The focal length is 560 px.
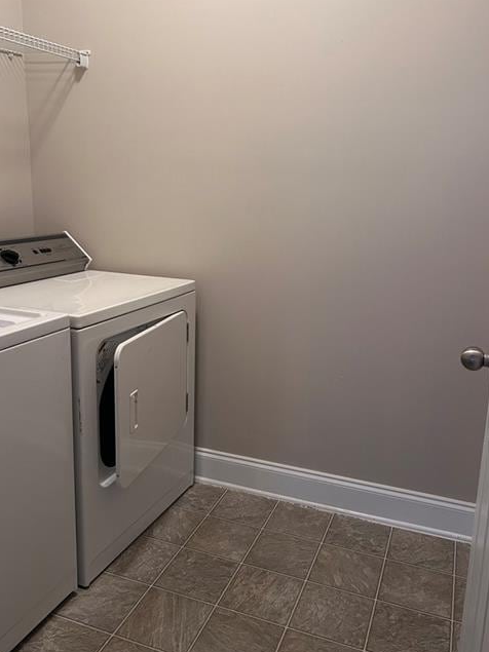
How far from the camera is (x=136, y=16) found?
2.16 m

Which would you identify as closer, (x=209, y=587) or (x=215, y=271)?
(x=209, y=587)

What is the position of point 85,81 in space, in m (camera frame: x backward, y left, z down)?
(-2.29, 0.66, -1.02)

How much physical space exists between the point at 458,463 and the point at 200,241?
4.21 feet

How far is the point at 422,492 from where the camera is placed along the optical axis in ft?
7.10

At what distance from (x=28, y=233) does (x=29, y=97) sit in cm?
59

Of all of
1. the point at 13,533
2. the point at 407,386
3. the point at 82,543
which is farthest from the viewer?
the point at 407,386

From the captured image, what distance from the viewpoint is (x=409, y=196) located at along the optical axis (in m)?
1.95

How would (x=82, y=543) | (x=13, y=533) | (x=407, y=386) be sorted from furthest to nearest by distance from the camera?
(x=407, y=386)
(x=82, y=543)
(x=13, y=533)

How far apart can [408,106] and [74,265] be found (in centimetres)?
143

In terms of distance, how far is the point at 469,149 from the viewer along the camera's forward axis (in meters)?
1.85

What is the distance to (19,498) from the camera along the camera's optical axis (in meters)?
1.50

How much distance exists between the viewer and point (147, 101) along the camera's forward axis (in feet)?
7.27

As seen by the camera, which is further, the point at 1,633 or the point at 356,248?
the point at 356,248

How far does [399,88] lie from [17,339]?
145 cm

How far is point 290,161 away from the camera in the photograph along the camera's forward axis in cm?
207

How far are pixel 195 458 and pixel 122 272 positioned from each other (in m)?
0.87

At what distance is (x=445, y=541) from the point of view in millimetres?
2126

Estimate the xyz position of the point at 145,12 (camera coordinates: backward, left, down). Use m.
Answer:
(-2.14, 0.39, -1.22)

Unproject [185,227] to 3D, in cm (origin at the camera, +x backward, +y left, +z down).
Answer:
(-227, 24, -40)

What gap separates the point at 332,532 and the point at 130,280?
123cm

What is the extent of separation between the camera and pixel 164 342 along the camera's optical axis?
6.58 feet

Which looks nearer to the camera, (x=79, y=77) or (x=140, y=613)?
(x=140, y=613)
